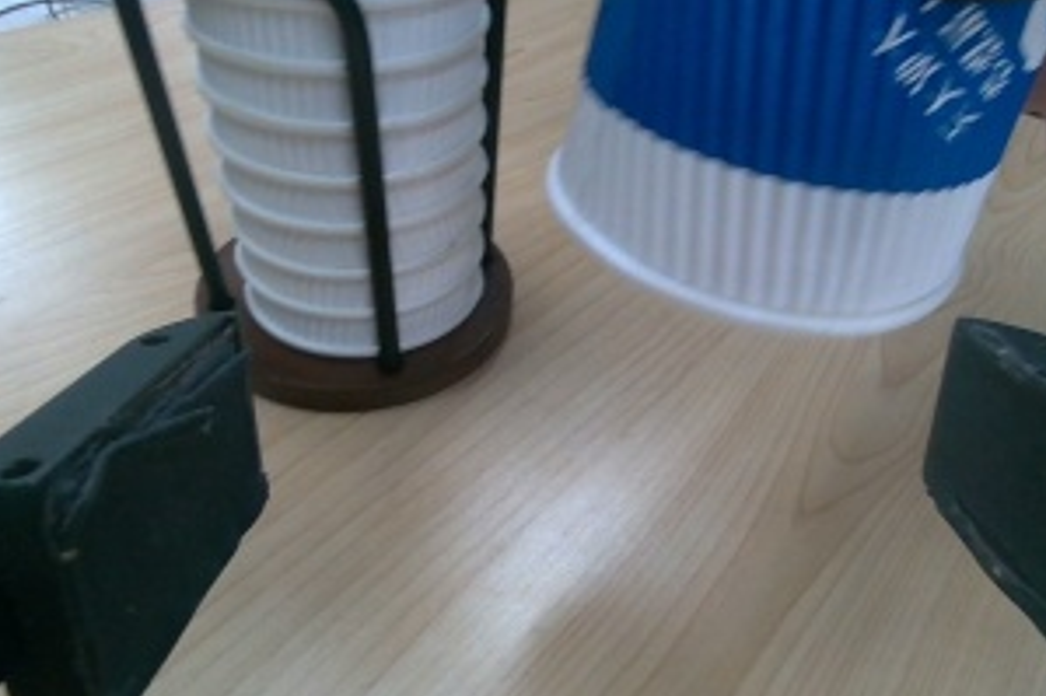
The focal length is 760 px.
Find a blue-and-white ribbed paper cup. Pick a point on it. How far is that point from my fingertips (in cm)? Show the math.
Where the fingertips would meet: at (614, 404), depth ≈ 11.2 cm
Blue-and-white ribbed paper cup: at (774, 162), depth ≈ 10.4 cm
Ahead = object depth − fingertip depth = 10.4 − 11.2 = -0.8 cm
Right of the fingertips ≈ 2.1 cm
Down from the fingertips ≈ -3.4 cm
Total distance = √(ahead² + right² + down²) = √((-0.8)² + 2.1² + (-3.4)²) = 4.1 cm
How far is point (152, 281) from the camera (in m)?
0.27
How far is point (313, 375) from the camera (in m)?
0.23
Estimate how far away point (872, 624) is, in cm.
19.3
